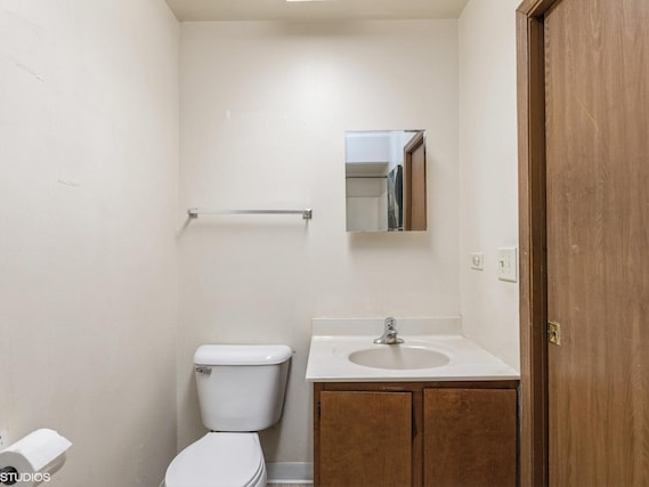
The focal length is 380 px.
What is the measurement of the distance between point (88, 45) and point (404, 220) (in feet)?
4.55

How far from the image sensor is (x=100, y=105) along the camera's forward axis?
1227 mm

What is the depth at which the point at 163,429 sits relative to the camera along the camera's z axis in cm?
173

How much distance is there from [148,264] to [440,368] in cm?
124

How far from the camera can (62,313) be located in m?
1.03

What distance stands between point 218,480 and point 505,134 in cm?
162

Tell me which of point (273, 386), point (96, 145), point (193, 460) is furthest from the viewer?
point (273, 386)

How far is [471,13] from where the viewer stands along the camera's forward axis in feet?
5.66

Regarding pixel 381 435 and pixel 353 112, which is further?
pixel 353 112

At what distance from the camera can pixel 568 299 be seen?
1.09 meters

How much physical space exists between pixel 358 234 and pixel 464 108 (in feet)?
2.61

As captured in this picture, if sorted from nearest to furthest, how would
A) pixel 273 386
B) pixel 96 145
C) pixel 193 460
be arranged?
pixel 96 145
pixel 193 460
pixel 273 386

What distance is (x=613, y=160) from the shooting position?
91cm

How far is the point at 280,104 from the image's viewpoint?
1.90 metres

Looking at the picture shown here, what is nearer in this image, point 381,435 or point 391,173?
point 381,435

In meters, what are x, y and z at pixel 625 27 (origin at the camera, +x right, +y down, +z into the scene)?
(0.69, -0.50, 0.87)

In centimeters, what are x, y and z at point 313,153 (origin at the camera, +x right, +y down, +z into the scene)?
(-6, -46, 190)

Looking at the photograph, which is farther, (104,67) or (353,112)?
(353,112)

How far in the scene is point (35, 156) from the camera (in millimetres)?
937

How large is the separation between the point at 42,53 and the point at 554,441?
1.83m

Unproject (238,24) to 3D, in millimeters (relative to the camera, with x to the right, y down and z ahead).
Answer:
(-434, -1108, 1901)

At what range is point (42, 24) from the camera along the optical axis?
3.15 ft

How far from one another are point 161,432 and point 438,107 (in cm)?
204
